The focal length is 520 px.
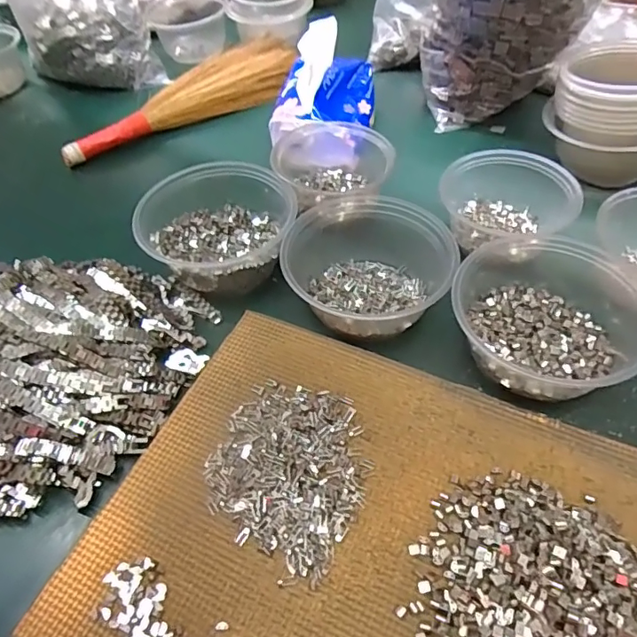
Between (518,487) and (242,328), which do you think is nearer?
(518,487)

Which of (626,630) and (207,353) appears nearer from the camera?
(626,630)

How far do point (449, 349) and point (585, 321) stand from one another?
105mm

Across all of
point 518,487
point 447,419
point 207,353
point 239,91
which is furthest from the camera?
point 239,91

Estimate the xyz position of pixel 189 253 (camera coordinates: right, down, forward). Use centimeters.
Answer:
(-11.7, -5.9, 47.3)

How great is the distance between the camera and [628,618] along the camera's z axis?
0.930 feet

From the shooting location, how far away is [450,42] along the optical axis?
567 mm

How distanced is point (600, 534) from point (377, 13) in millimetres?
658

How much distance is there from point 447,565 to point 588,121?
42.4 cm

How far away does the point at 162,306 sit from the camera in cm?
43.5

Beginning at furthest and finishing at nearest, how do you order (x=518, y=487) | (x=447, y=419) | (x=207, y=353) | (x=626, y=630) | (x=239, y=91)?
(x=239, y=91), (x=207, y=353), (x=447, y=419), (x=518, y=487), (x=626, y=630)

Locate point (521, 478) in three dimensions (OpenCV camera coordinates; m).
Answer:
(0.132, 0.104, 0.341)

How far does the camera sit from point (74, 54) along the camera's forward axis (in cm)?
64.2

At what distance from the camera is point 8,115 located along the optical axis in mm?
640

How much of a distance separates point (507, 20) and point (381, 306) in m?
0.326

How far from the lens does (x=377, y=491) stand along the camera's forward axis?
13.38 inches

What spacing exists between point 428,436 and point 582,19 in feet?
1.484

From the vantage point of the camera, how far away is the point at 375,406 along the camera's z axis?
0.380 meters

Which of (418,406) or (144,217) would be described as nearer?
(418,406)

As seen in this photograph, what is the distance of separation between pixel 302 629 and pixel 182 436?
14.8 centimetres

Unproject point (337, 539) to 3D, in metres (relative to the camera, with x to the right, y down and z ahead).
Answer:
(0.012, 0.135, 0.319)

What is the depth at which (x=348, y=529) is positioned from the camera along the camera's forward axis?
32.3cm

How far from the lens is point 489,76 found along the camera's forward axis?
0.577 m
